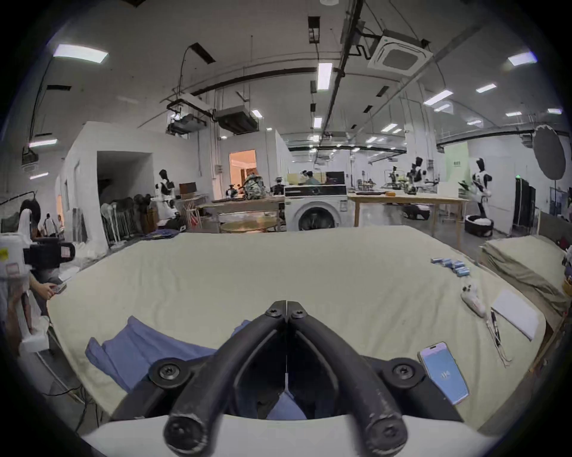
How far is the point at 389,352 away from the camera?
9.02 inches

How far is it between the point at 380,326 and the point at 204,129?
719.5 cm

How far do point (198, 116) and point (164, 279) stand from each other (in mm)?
6702

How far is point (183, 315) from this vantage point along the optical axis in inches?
14.24

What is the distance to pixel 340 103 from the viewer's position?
22.665ft

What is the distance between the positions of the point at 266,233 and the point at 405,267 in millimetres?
827

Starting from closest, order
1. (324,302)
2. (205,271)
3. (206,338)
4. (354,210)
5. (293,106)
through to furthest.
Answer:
(206,338)
(324,302)
(205,271)
(354,210)
(293,106)

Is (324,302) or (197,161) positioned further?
(197,161)

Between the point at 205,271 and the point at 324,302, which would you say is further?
the point at 205,271

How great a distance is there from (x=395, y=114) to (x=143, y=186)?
9909 millimetres

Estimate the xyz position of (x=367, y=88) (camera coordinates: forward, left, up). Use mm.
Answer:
(5147, -3555, 6109)

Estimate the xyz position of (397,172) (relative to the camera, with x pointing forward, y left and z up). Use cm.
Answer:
(542.8, -432.8, 218.3)

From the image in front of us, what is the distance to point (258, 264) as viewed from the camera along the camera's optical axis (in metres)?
0.669

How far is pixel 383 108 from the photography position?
5292 millimetres

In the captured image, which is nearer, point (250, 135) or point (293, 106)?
point (250, 135)

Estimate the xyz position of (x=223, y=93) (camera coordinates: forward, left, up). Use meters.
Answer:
(5.115, 2.507, 5.443)

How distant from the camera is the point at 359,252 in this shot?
70.3cm

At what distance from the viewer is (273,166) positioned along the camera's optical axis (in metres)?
6.166

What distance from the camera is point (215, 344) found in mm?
288

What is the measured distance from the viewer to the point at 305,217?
159.2 cm

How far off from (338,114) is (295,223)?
889.9cm

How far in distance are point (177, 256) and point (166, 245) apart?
0.248 metres

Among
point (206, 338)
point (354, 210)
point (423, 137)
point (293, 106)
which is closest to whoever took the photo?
point (206, 338)
